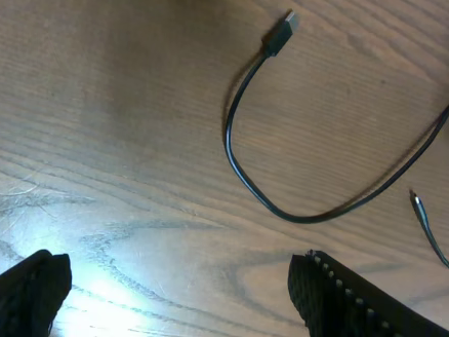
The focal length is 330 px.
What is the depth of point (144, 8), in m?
0.255
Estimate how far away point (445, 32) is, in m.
0.319
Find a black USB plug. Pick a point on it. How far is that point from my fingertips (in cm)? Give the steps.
Where the fingertips would meet: at (178, 270), depth ≈ 9.5 cm
Black USB plug: at (278, 37), depth ≈ 27.9 cm
Forward = object depth − fingertip depth = 27.9 − 9.5 = 18.4 cm
Right of the fingertips ≈ 8.2 cm
Down from the fingertips ≈ -13.0 cm
Total distance = √(forward² + right² + down²) = √(18.4² + 8.2² + (-13.0)²) = 24.0 cm
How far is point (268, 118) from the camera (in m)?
0.284
